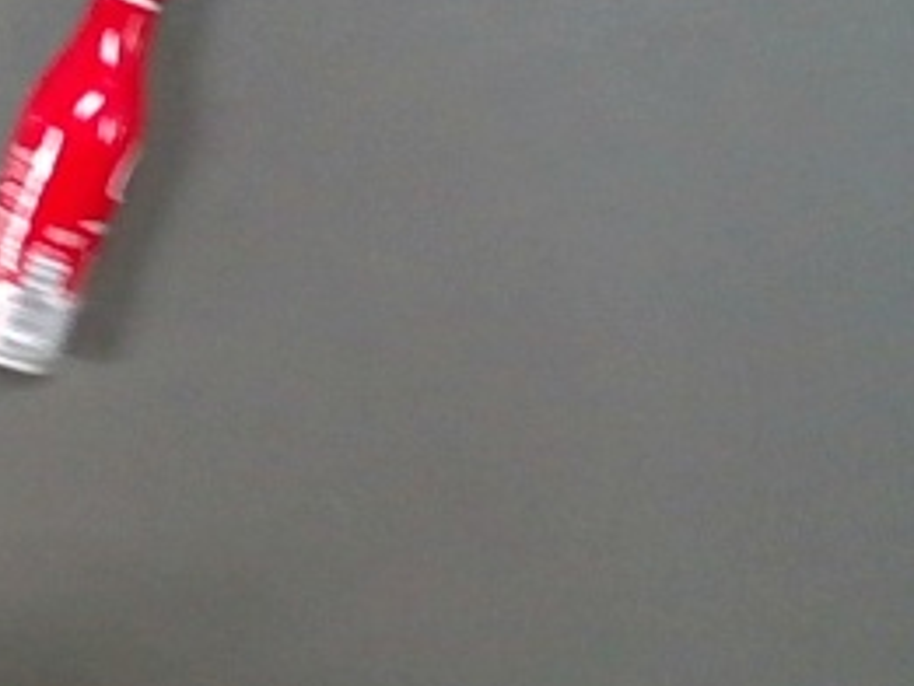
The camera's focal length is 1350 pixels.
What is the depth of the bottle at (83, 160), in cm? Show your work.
Actual size ≈ 5.1 cm
Edges: (16, 135), (127, 177)
Size in the image = √((127 - 16)² + (177 - 135)²) = 119 px
Distance from the camera = focal length × actual size / size in the image = 1350 × 5.1 / 119 = 57.9 cm
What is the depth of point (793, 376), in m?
0.61
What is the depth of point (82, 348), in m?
0.63
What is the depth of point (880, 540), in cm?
63.0
